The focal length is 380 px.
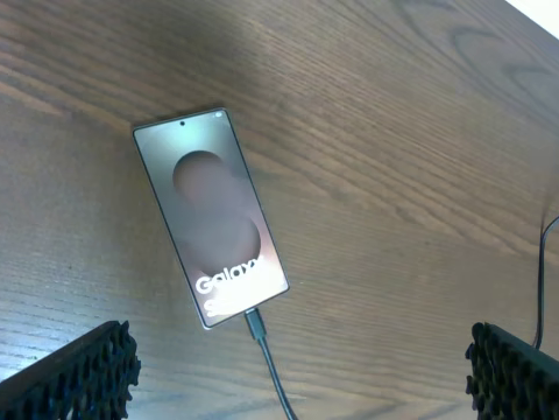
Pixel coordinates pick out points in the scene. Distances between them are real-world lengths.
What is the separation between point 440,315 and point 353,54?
294 millimetres

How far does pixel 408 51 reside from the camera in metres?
0.420

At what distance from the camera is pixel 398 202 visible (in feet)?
1.286

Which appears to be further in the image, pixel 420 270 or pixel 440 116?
pixel 440 116

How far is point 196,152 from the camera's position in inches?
12.05

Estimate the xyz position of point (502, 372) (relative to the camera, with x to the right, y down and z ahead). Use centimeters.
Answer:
(4.9, 3.6, 7.8)

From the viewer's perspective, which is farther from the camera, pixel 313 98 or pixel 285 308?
pixel 313 98

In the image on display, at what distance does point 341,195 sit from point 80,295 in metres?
0.231

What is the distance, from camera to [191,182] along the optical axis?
0.304 meters

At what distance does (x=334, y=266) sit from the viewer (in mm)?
354

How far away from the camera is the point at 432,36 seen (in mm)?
440

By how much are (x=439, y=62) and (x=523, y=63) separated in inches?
6.79

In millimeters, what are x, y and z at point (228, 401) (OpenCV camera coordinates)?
(-40, 152, 303)

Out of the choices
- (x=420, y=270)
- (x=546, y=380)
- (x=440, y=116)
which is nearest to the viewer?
(x=546, y=380)

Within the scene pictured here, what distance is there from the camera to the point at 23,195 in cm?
26.7

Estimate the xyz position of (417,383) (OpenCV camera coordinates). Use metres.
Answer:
(0.142, 0.178, 0.377)

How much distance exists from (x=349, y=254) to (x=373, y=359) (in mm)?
104

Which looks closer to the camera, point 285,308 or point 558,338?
point 285,308

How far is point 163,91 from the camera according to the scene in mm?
310

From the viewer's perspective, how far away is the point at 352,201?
0.369 metres

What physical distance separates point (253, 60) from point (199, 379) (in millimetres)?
273

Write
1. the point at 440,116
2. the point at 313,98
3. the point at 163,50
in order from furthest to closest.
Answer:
the point at 440,116 → the point at 313,98 → the point at 163,50

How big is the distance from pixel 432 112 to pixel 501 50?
176mm
